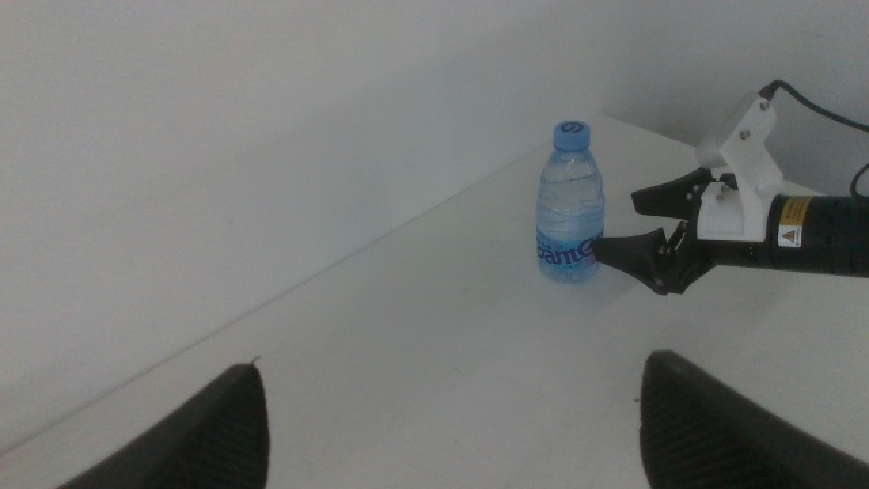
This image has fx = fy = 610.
Q1. Figure out the distance from the fingertips to the bottle. Measure in mm.
A1. 447 mm.

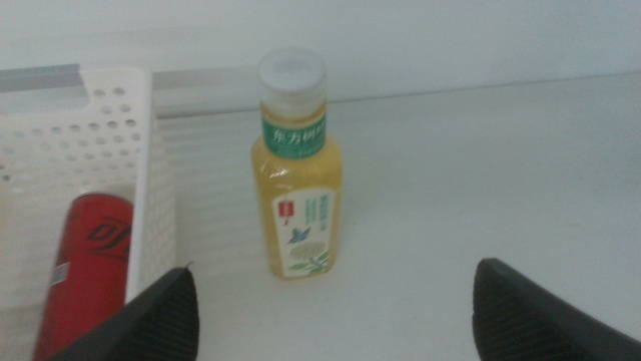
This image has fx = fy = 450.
Q2. Figure out the distance from the fingertips to the red can. Measure in mm.
A2. 252 mm.

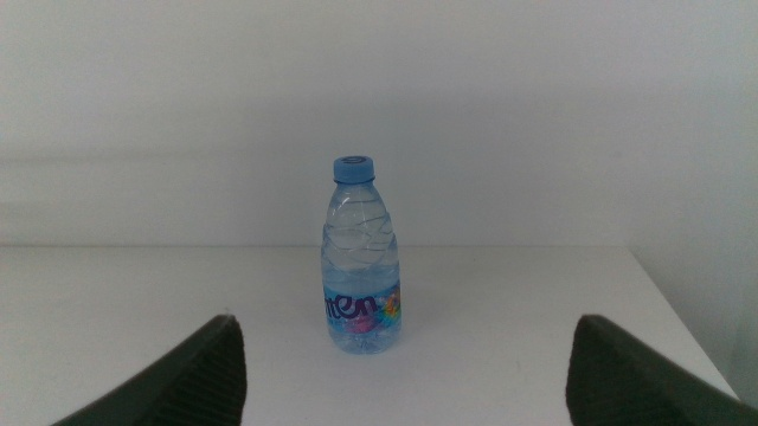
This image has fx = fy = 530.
Q3. Figure out the distance from the fingertips to the bottle. Measure in mm.
A3. 305 mm.

